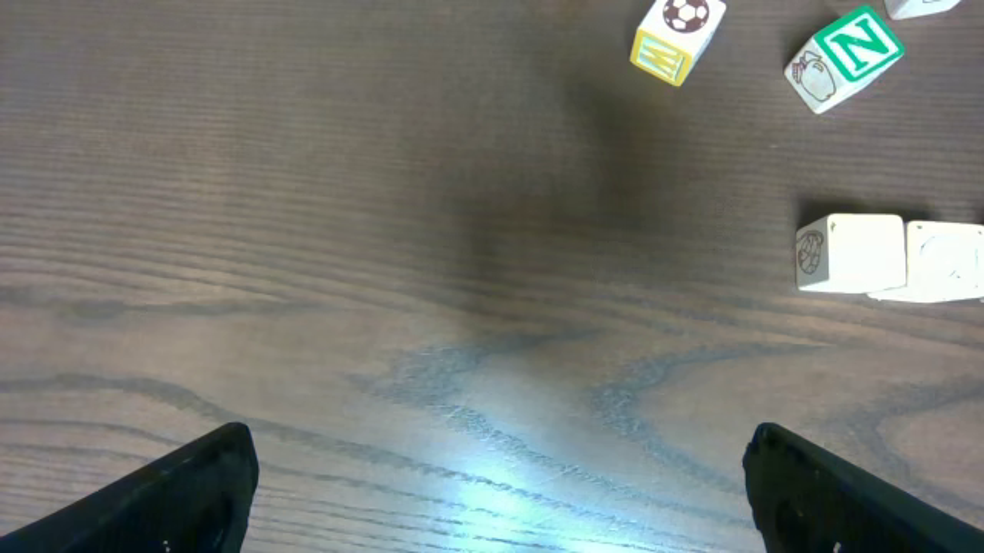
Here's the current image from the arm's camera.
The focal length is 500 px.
What three-part shift, in the hand's frame, reaches the soccer-ball cube at (684,22)?
Move 0.088 meters to the right, 0.077 meters up and 0.188 meters forward.
Tool tip moves 0.08 meters along its heading. Still short of the plain cube at (849,245) afterwards? (Y/N)
Y
Lateral offset direction of the plain cube at (849,245) relative to the TCP: left or right?
The plain cube at (849,245)? right.
